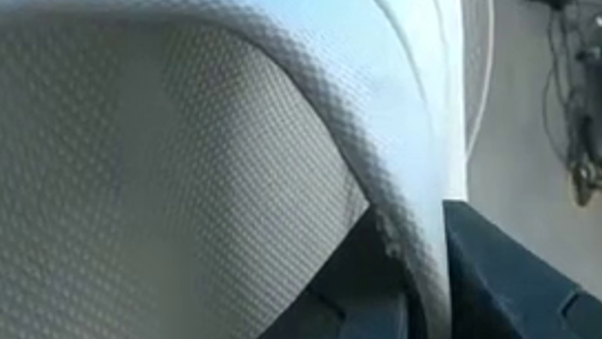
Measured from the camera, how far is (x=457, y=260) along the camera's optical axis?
8.8cm

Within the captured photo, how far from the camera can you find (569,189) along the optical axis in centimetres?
343.5

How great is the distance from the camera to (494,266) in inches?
3.22

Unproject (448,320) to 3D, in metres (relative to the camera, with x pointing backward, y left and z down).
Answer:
(-0.084, -0.017, 0.017)

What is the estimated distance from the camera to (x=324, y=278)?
79mm

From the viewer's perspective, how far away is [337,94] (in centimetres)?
7.9

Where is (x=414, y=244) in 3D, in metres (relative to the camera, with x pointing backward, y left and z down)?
(-0.082, -0.013, 0.008)

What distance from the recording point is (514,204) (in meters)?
3.020

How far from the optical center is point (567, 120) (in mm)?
3379

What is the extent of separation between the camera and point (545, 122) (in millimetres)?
3200

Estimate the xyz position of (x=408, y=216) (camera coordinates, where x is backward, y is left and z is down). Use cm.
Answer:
(-8.1, -1.2, 0.5)

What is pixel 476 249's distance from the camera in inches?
3.42
